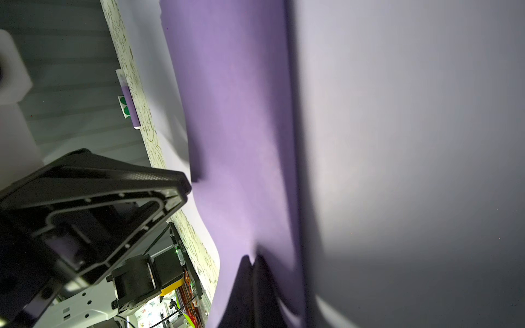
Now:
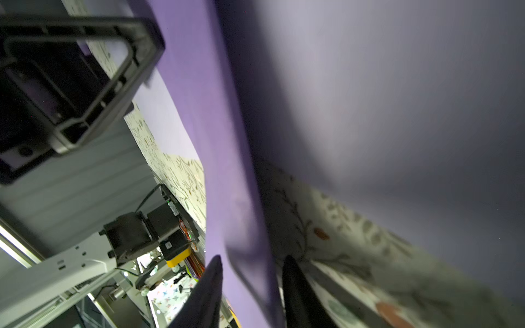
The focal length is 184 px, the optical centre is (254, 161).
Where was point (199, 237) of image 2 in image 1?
[202, 296]
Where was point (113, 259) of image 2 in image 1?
[116, 310]
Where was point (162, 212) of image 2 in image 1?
[169, 259]
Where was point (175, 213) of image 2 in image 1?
[182, 263]
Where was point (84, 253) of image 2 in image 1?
[89, 302]
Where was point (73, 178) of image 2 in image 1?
hidden
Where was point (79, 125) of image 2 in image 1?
moved
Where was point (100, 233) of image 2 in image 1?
[108, 279]
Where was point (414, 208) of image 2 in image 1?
out of view
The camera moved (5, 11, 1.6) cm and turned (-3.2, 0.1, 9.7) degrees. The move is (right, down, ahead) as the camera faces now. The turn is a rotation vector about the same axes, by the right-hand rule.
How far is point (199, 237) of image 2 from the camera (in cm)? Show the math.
In image 1: (202, 296)
Lens distortion: small, but non-square pixels can throw off triangulation
Estimated depth ≈ 39.3 cm
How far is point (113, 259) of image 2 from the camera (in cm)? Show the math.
In image 1: (116, 310)
Lens distortion: small, but non-square pixels can throw off triangulation
Estimated depth ≈ 33.7 cm
